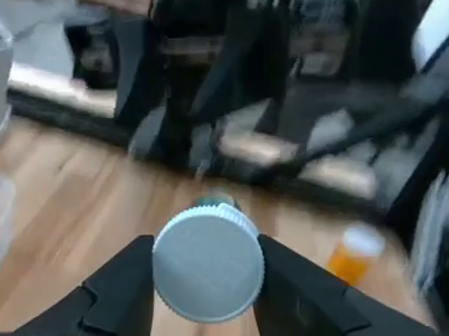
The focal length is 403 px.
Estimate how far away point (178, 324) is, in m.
0.396
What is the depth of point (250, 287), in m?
0.091
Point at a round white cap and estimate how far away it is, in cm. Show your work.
Location: (208, 263)
Edge pixels: (171, 219), (248, 309)
Span in pixels = sqrt((248 - 171)**2 + (309 - 219)**2) = 118 px
Actual span ~ 2.7 cm
Distance = focal length * actual span / span in pixels = 403 * 2.7 / 118 = 9.2 cm
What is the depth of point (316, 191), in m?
0.630
